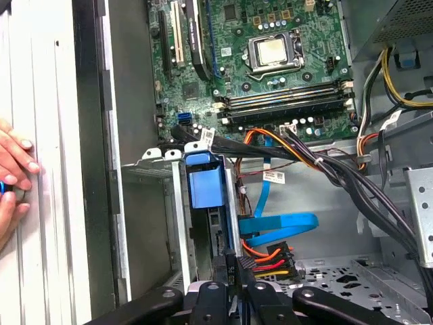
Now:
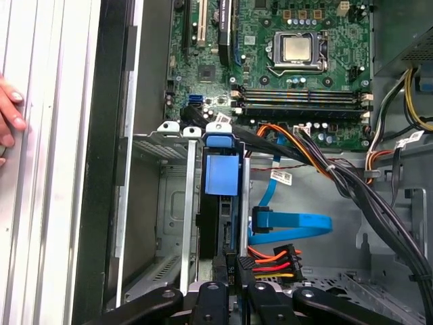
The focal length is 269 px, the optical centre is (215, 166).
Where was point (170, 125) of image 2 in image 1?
[152, 152]
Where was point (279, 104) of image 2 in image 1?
[262, 107]
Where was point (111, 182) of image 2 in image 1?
[108, 212]
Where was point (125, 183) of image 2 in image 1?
[120, 210]
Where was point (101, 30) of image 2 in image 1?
[78, 80]
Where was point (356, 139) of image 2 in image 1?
[344, 126]
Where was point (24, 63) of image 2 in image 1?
[28, 112]
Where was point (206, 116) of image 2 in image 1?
[196, 131]
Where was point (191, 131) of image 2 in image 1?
[172, 153]
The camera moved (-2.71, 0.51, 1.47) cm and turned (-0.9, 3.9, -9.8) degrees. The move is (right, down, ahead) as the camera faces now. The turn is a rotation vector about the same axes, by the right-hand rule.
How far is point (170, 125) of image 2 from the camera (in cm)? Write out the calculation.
In image 1: (152, 152)
Lens distortion: small
Without the rotation = (152, 152) rotated by (0.9, -3.9, 9.8) degrees = (136, 135)
Disparity in x = 136 − 170 = -34 px
Pixels from centre = 136 − 215 = -79 px
Depth = (focal length × move right − pixels from centre × move ahead) / disparity = (269 × (-2.71) − (-79) × 1.47) / (-34) = (-728.99 − (-116.13)) / (-34) = -612.86 / (-34) = 18.0 cm
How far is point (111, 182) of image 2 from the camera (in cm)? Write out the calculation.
In image 1: (108, 212)
Lens distortion: small
Without the rotation = (108, 212) rotated by (0.9, -3.9, 9.8) degrees = (80, 188)
Disparity in x = 80 − 111 = -31 px
Pixels from centre = 80 − 215 = -135 px
Depth = (focal length × move right − pixels from centre × move ahead) / disparity = (269 × (-2.71) − (-135) × 1.47) / (-31) = (-728.99 − (-198.45)) / (-31) = -530.54 / (-31) = 17.1 cm
